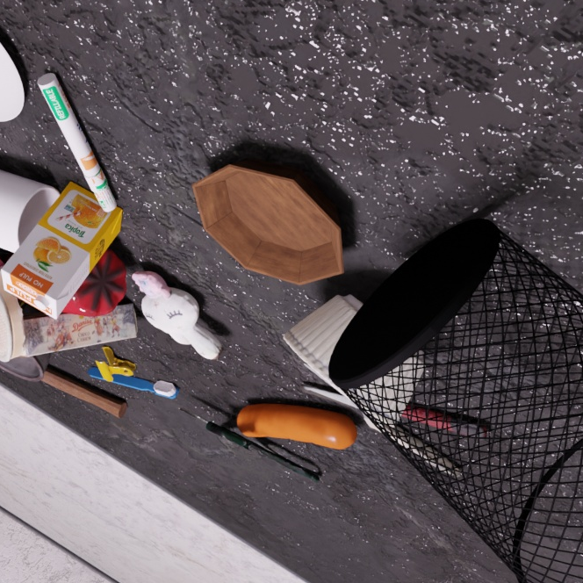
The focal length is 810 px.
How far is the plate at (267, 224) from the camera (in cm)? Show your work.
Opposite edges: (216, 170), (325, 278)
True span across the line of sight ≈ 12.0 cm
Span in pixels = √((325 − 216)² + (278 − 170)²) = 153 px
Depth = focal length × true span / span in pixels = 810 × 12.0 / 153 = 63.5 cm
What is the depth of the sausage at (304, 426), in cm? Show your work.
Opposite edges: (236, 416), (357, 433)
True span across the line of sight ≈ 13.7 cm
Span in pixels = √((357 − 236)² + (433 − 416)²) = 122 px
Depth = focal length × true span / span in pixels = 810 × 13.7 / 122 = 91.0 cm
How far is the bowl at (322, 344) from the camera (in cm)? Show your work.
Opposite edges: (300, 321), (400, 419)
True span across the line of sight ≈ 11.4 cm
Span in pixels = √((400 − 300)² + (419 − 321)²) = 140 px
Depth = focal length × true span / span in pixels = 810 × 11.4 / 140 = 66.0 cm
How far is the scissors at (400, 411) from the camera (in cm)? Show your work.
Opposite edges: (308, 383), (458, 475)
True span across the line of sight ≈ 17.5 cm
Span in pixels = √((458 − 308)² + (475 − 383)²) = 176 px
Depth = focal length × true span / span in pixels = 810 × 17.5 / 176 = 80.5 cm
